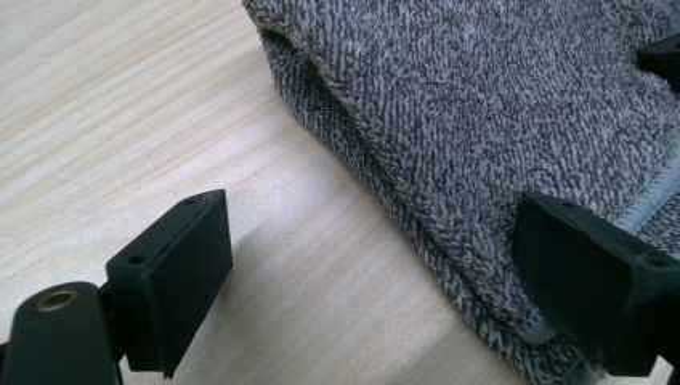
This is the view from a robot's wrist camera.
From the camera's point of view, which is nearer: the towel located at (499,105) or the spot at (58,345)? The spot at (58,345).
From the camera's point of view, which is nearer: the spot at (674,222) or the spot at (82,44)? The spot at (674,222).
From the camera's point of view, which is nearer: the spot at (42,101) or the spot at (536,226)? The spot at (536,226).
